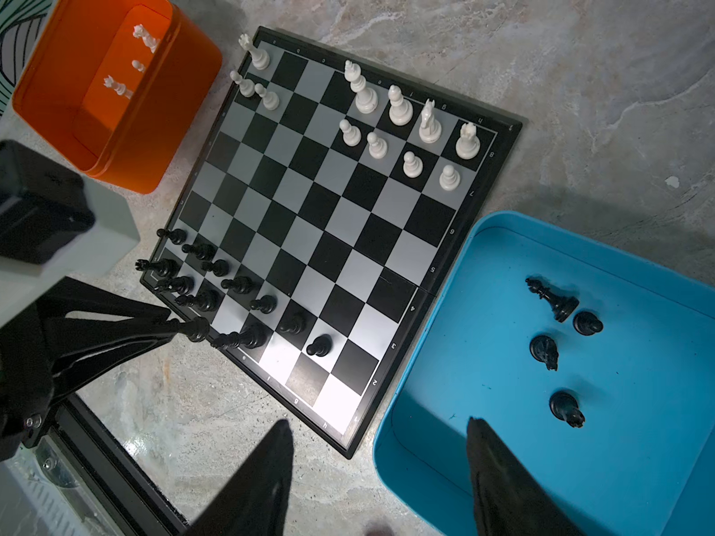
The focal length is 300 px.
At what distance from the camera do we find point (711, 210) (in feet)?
0.618

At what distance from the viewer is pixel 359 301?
0.251 m

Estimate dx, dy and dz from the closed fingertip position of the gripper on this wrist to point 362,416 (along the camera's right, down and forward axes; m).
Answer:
(-0.001, 0.061, 0.147)

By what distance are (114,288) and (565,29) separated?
0.517m

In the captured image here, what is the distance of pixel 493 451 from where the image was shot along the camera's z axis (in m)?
0.075

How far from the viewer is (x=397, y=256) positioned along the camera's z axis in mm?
243

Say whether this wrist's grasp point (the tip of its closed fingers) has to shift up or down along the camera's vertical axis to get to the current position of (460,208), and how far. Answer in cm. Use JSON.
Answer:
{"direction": "up", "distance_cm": 9.3}

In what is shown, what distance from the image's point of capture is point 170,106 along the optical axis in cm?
33.3

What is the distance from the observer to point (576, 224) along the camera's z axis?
0.707 ft

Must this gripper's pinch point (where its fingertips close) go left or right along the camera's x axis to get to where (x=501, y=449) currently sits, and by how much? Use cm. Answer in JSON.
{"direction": "right", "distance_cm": 3.1}

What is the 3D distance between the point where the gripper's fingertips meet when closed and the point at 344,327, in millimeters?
160

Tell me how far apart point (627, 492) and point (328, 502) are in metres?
0.221

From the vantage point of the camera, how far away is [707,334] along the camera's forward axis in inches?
7.18

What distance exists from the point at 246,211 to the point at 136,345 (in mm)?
137

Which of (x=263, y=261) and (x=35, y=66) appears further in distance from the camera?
(x=35, y=66)

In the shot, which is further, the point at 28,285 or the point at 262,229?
the point at 262,229

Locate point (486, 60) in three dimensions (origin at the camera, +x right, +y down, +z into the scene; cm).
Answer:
(11.1, -16.7, 24.9)

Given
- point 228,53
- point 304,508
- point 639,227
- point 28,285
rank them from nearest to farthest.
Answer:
point 28,285 < point 639,227 < point 304,508 < point 228,53

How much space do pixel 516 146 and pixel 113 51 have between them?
50.9cm

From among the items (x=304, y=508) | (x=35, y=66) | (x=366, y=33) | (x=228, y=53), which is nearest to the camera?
(x=304, y=508)

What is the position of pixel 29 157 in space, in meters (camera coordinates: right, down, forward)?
(-0.120, -0.038, 0.120)

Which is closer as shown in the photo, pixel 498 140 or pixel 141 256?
pixel 498 140

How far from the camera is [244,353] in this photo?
0.286 metres

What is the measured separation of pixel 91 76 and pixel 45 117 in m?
0.075

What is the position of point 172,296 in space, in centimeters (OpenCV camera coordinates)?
(-18.7, 2.7, 32.1)

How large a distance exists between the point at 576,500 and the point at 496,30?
1.137 feet

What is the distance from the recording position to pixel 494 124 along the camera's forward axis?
0.226 metres
